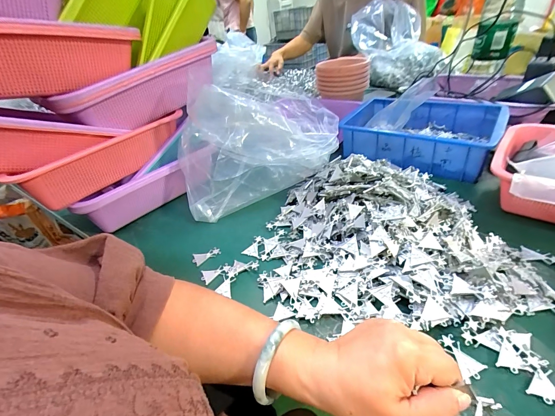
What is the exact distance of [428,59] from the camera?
1.022 metres

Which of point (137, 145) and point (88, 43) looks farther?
point (137, 145)

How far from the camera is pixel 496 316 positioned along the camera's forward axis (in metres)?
0.319

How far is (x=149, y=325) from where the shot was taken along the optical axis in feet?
0.826

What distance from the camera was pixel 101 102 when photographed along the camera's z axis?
0.436m

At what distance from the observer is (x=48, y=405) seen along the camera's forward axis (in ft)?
0.415

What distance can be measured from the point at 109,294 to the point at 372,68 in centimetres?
117.0

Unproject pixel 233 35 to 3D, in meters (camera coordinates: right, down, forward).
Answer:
(-0.205, -0.800, 1.359)

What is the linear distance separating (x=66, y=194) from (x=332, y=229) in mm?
423

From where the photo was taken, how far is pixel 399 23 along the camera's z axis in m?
1.090

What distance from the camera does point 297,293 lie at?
38.6 centimetres

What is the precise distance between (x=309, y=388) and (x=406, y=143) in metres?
0.516

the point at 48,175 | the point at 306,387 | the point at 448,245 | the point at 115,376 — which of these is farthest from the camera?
the point at 48,175

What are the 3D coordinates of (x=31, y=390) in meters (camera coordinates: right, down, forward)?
(-0.107, 0.080, 0.127)

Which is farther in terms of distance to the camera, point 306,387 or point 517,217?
point 517,217

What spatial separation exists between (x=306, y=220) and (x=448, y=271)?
0.220 meters

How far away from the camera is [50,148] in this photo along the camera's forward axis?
0.420m

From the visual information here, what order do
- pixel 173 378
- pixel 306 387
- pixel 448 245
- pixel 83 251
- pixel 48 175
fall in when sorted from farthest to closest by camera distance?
pixel 48 175 > pixel 448 245 > pixel 83 251 > pixel 306 387 > pixel 173 378

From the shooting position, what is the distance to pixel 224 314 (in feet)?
0.866

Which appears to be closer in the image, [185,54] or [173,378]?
[173,378]

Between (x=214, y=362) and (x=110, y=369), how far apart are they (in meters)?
0.101

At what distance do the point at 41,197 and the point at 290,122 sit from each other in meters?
0.410

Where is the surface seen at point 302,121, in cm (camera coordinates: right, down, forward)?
(5.7, -19.7, 66.3)
